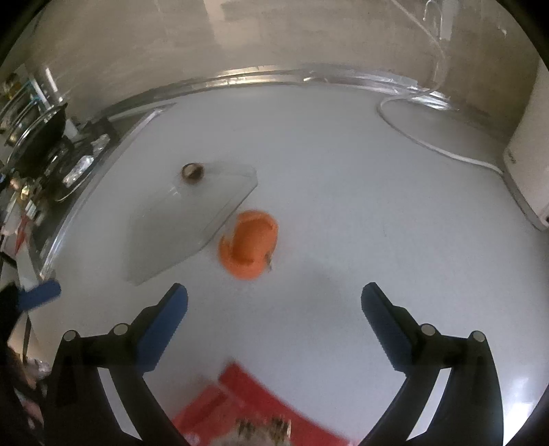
3D distance between the spot at (293, 126) and the spot at (313, 343) ... 23.7 cm
3D distance between the spot at (143, 217) and the spot at (432, 242) ... 28.3 cm
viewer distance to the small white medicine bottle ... Not in this picture
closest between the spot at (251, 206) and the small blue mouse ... Small blue mouse not visible
